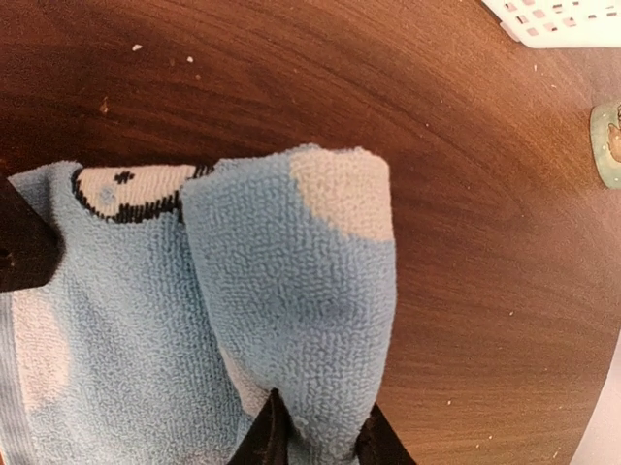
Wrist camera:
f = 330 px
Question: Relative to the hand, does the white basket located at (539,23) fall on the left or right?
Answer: Right.

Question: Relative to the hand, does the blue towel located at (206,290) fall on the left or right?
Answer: Left.

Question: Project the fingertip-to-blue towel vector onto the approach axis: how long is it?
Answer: 1.0 centimetres.

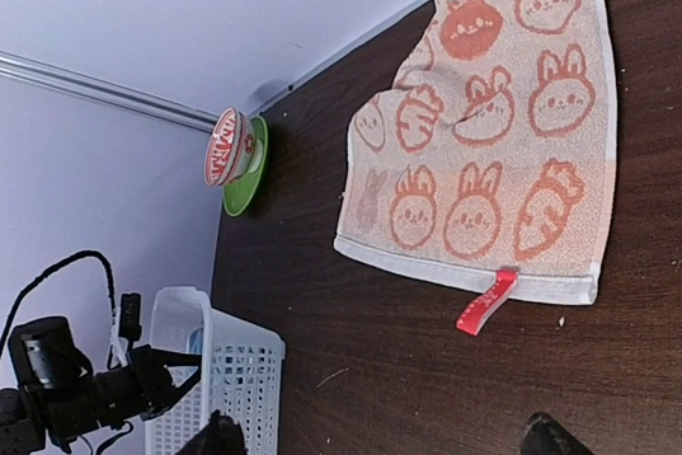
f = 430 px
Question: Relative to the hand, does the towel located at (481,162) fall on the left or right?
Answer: Right.

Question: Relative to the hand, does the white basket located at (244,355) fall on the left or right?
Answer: Left.

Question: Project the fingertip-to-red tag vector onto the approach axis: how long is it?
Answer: 13.4 centimetres.

